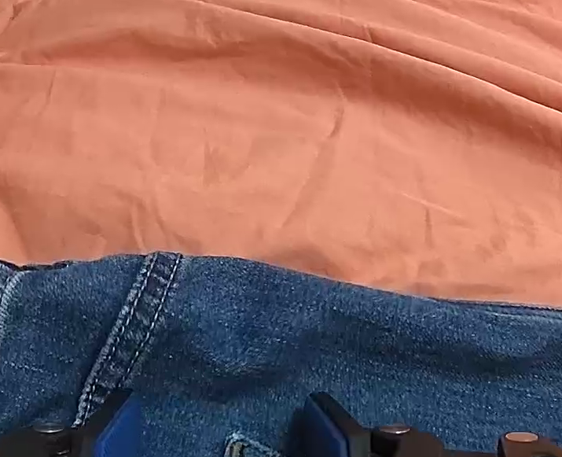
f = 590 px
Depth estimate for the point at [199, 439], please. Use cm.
I'd estimate 14.5 cm.

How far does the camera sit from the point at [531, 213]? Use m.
I'd estimate 0.253 m.

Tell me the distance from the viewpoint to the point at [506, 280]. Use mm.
Close to 227 mm.

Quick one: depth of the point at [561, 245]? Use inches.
Looks like 9.5 in.

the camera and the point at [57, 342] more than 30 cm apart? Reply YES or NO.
NO

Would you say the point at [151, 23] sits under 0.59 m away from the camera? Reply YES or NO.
YES

